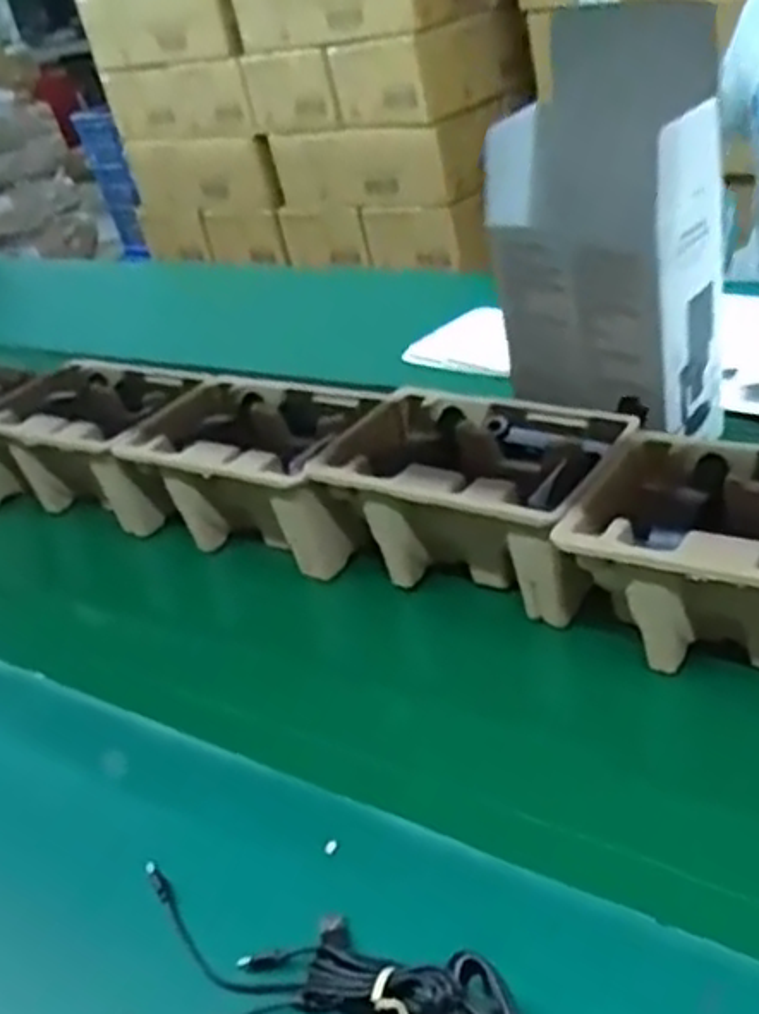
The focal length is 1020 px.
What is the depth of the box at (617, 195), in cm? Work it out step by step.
Endpoints: (650, 2), (650, 428)
Physical size ≈ 35.1 cm
Size in pixels = 428 − 2 = 426 px
Distance from the camera = focal length × physical size / size in pixels = 1020 × 35.1 / 426 = 84.0 cm
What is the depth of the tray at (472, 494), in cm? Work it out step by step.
Endpoints: (308, 473), (637, 421)
Physical size ≈ 26.5 cm
Size in pixels = √((637 − 308)² + (473 − 421)²) = 333 px
Distance from the camera = focal length × physical size / size in pixels = 1020 × 26.5 / 333 = 81.2 cm
